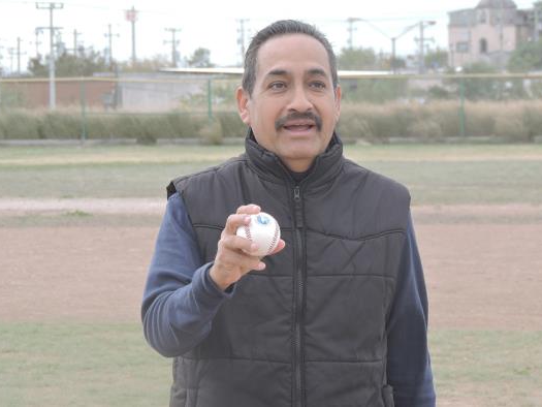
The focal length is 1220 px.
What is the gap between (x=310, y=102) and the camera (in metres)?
2.97

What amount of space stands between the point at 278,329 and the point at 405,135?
35.8 meters

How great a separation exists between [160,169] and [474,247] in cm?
1348

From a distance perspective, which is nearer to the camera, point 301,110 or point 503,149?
point 301,110

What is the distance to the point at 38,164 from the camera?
1108 inches

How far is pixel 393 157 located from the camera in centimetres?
2995

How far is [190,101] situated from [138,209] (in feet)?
77.9

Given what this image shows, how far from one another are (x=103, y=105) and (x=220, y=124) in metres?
8.33

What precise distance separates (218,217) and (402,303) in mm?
538

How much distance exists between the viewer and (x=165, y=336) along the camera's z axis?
2781mm

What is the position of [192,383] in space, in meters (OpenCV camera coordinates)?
(-0.19, 0.43, 2.92)

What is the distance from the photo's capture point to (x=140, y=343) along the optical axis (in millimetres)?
8449

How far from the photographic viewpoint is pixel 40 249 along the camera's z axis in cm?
1345

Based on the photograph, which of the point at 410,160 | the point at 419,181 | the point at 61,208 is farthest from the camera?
the point at 410,160

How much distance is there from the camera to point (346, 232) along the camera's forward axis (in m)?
2.93

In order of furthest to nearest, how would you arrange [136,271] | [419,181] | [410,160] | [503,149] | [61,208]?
[503,149] → [410,160] → [419,181] → [61,208] → [136,271]

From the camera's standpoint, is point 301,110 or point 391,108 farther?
point 391,108

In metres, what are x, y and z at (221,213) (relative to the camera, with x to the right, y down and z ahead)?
(-0.12, 0.02, 2.93)

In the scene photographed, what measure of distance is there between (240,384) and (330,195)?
0.51 meters

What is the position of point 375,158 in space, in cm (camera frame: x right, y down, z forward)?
(251, -108, 2937)

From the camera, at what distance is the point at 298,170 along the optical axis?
298 cm

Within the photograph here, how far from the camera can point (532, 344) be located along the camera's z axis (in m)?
8.33

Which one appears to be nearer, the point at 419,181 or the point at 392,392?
the point at 392,392
